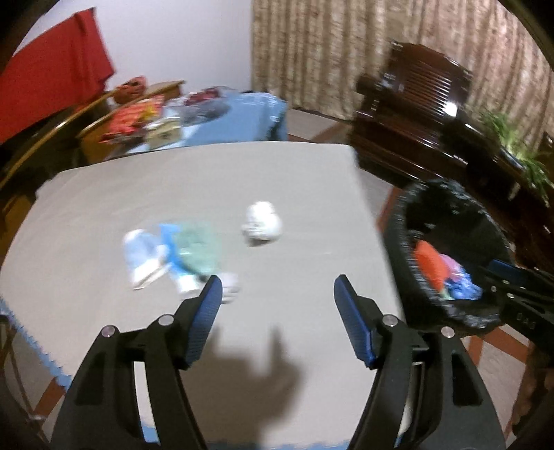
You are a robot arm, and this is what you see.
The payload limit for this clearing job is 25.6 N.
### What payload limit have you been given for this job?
25.6 N

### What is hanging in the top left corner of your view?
A red cloth

### In this picture, how far from the camera is pixel [182, 206], in centimetres?
The camera is 37.5 centimeters from pixel [182, 206].

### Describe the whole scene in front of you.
You are looking down at a pale tabletop with a few crumpled white, blue and green items on it, and dark gripper fingers show at the bottom edge. To the right is a round black container with orange and blue items inside. Behind the table are dark wooden seating, patterned curtains and another surface with a blue cover and colourful items.

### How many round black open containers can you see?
One

